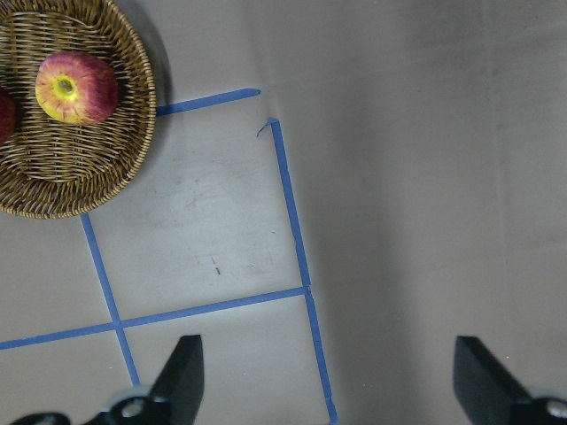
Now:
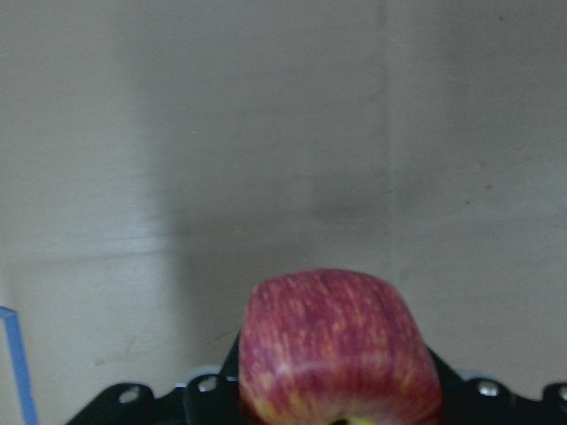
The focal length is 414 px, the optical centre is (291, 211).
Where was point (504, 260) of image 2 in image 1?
[531, 48]
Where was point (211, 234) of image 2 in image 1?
[357, 52]
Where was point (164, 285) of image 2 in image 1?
[330, 90]
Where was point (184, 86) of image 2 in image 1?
out of view
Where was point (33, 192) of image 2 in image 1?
[251, 39]
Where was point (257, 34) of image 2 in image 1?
out of view
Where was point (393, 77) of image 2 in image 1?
out of view
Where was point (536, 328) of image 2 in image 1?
[554, 91]
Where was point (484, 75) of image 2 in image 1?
out of view
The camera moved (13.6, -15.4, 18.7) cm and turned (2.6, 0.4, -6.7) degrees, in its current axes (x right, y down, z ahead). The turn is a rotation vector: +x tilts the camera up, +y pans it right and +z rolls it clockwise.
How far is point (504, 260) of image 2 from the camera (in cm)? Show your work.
Match in image 1: (531, 48)
Lens distortion: small
Without the rotation = (531, 48) rotated by (-2.6, -0.4, 6.7) degrees = (540, 98)
Shift in y = 98 - 260 = -162 px
Pixels from centre = 98 - 211 = -113 px
Depth = (focal length * move down - pixels from centre * move ahead) / shift = (414 * (-15.4) - (-113) * 18.7) / (-162) = (-6375.6 - (-2113.1)) / (-162) = -4262.5 / (-162) = 26.3 cm
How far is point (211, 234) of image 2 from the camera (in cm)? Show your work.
Match in image 1: (357, 52)
Lens distortion: small
Without the rotation = (357, 52) rotated by (-2.6, -0.4, 6.7) degrees = (370, 82)
Shift in x = 370 - 211 = 159 px
Pixels from centre = 370 - 291 = 79 px
Depth = (focal length * move right - pixels from centre * move ahead) / shift = (414 * 13.6 - 79 * 18.7) / 159 = (5630.4 - 1477.3) / 159 = 4153.1 / 159 = 26.1 cm
